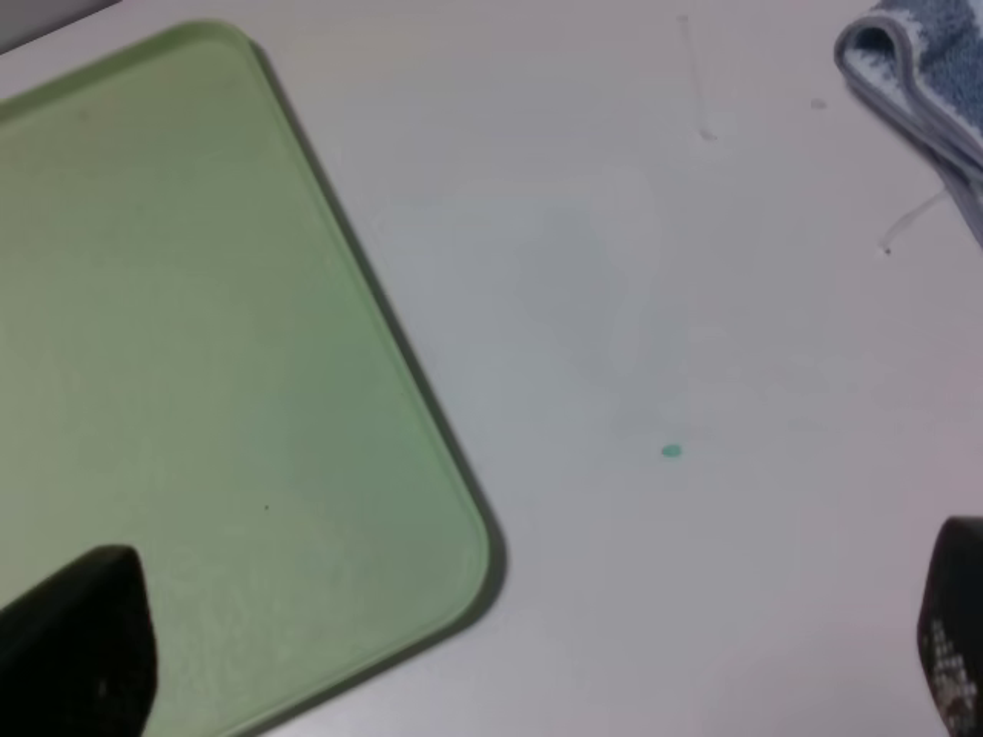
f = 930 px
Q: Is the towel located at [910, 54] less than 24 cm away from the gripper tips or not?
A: No
